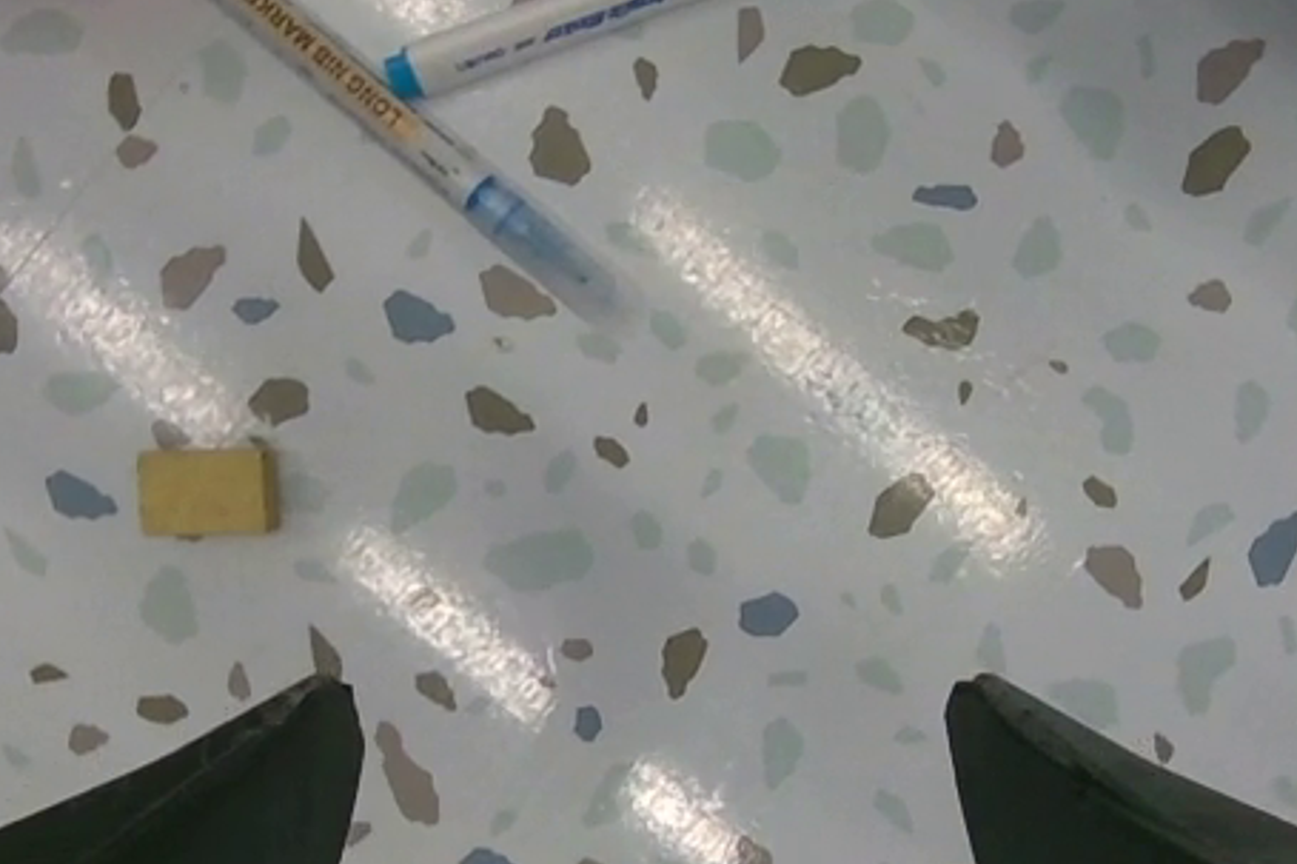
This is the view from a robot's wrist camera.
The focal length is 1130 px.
- the tan eraser block width: 0.021m
- the tan eraser block z distance from camera: 0.286m
- approx. length of the tan eraser block: 0.034m
